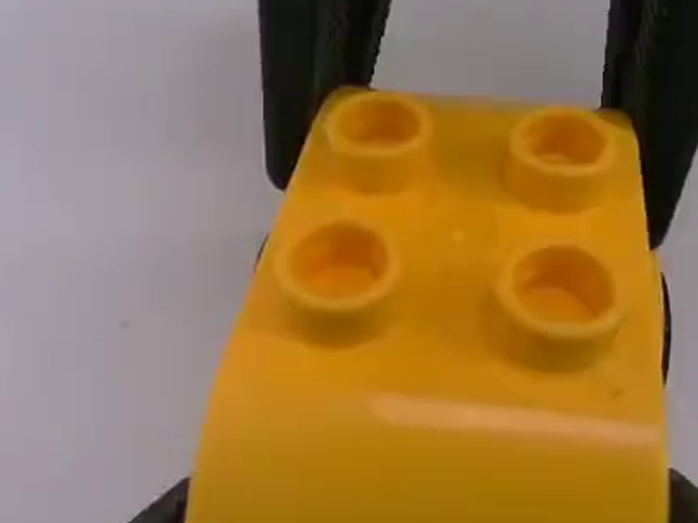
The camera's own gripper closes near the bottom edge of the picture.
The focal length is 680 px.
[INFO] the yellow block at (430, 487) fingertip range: 48 mm
